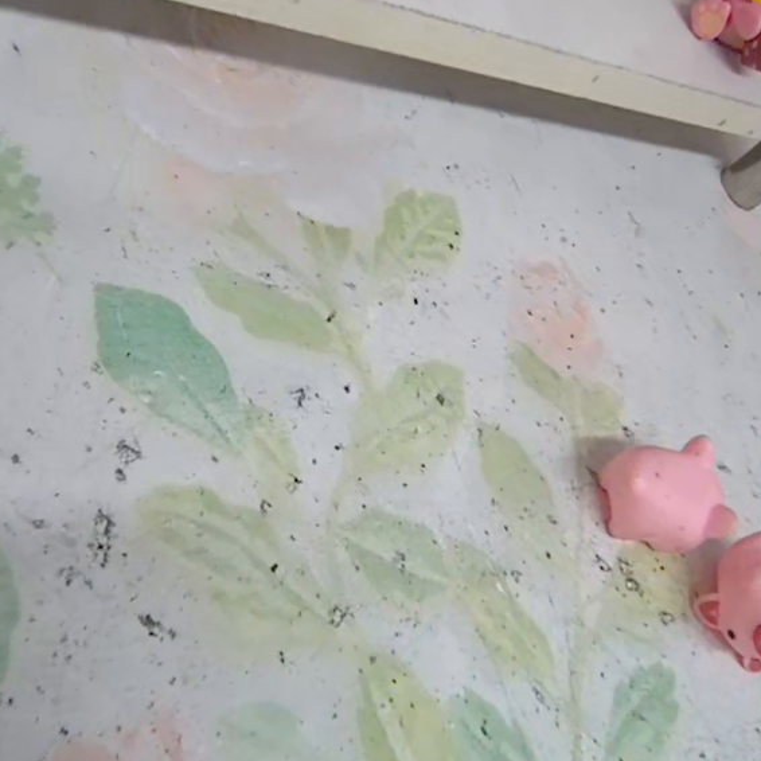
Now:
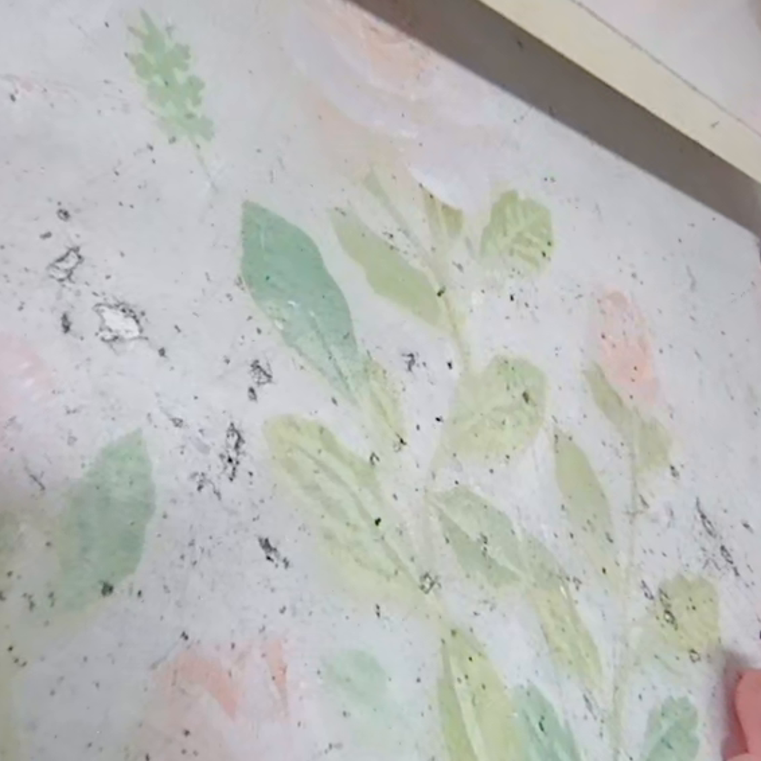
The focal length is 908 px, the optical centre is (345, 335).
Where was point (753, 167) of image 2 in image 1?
[657, 106]
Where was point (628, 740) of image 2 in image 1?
[591, 722]
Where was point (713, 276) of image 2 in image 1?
[662, 214]
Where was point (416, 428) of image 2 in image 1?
[311, 462]
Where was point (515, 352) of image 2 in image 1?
[424, 356]
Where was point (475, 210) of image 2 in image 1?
[365, 222]
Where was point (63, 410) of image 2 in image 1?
out of view
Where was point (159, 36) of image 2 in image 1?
out of view
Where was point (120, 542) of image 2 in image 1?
out of view
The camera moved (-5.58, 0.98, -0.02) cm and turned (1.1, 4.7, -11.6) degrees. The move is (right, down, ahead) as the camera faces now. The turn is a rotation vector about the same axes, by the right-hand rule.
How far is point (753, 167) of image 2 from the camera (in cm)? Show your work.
In image 1: (657, 106)
Lens distortion: small, but non-square pixels can throw off triangulation
Depth by eye ≈ 34.9 cm
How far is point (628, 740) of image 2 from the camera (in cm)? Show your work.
In image 1: (591, 722)
Lens distortion: small, but non-square pixels can throw off triangulation
Depth by eye ≈ 26.4 cm
